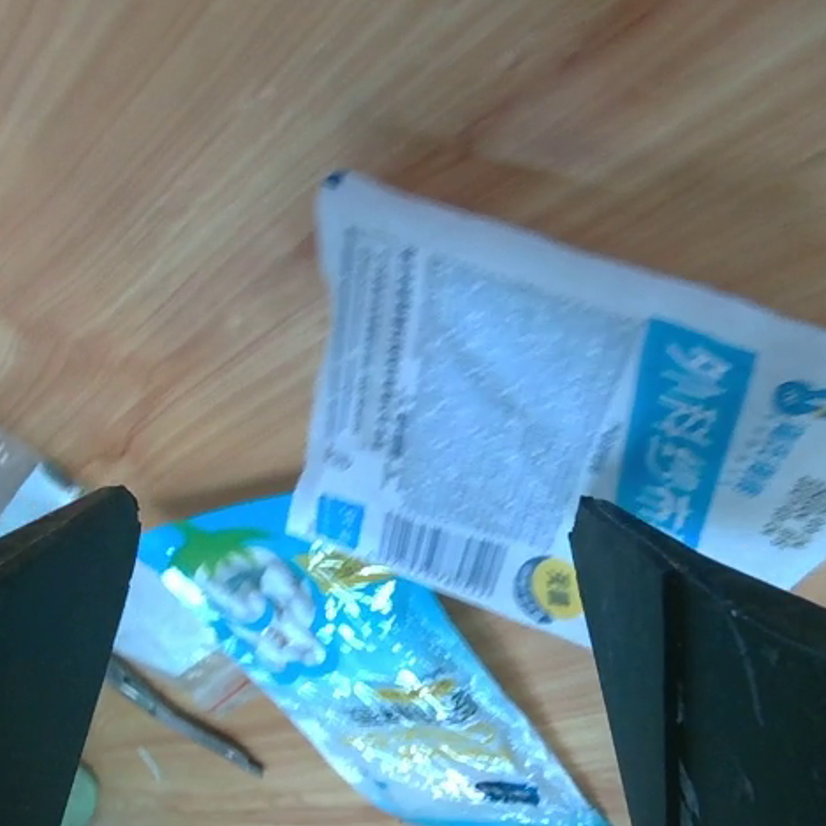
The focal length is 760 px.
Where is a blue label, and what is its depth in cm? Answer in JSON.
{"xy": [693, 368], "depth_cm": 12.0}
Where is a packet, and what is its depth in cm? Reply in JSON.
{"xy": [541, 377], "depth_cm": 13.5}
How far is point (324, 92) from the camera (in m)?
0.135
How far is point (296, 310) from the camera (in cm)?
16.8
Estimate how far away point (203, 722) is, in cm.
32.8
